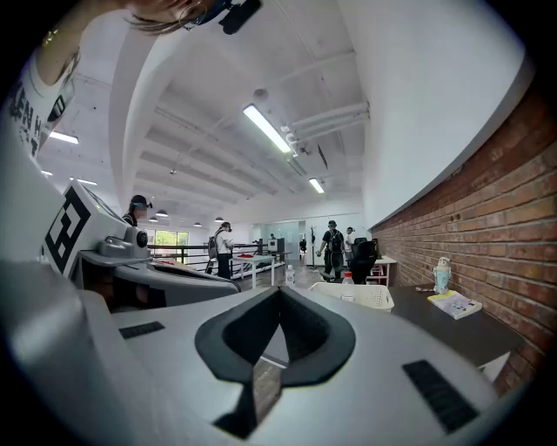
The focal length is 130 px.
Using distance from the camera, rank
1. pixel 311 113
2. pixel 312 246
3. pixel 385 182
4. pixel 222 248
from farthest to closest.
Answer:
1. pixel 312 246
2. pixel 222 248
3. pixel 311 113
4. pixel 385 182

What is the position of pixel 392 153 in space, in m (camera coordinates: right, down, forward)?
(1.174, -0.701, 1.025)

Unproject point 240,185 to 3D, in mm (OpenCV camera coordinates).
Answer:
(-1698, -1566, 5462)

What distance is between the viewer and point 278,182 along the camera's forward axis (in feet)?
16.19

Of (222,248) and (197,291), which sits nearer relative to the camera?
(197,291)

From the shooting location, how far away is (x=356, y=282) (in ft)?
4.68

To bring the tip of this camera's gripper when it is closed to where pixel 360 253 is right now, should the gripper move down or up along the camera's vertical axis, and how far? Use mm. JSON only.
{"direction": "down", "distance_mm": 329}

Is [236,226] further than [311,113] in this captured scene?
Yes

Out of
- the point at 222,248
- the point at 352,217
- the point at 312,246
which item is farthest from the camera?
the point at 312,246

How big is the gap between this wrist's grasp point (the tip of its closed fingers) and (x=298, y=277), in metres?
4.24

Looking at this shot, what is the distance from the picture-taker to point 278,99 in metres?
1.64

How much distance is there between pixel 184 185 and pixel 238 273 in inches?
161.96

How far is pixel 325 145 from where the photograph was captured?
2.75m

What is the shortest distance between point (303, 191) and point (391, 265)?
4.63 metres

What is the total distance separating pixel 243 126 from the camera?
237.7cm

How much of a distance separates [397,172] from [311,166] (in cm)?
208.1

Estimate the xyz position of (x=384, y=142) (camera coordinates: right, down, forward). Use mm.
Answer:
(1241, -937, 1180)

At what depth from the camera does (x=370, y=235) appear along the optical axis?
434.6cm

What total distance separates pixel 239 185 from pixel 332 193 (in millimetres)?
3974

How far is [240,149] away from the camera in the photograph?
3153mm

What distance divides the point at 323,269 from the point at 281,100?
5.02 meters

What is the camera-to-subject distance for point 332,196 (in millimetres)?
5296

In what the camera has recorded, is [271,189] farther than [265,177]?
Yes

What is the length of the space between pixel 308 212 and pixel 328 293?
5117 mm

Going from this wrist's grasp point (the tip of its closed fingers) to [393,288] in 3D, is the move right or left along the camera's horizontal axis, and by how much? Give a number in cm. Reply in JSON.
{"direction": "right", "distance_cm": 82.9}

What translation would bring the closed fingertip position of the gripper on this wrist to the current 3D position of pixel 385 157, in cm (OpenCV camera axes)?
(131.8, -84.4, 116.3)

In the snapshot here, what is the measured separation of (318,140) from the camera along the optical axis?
8.572 feet
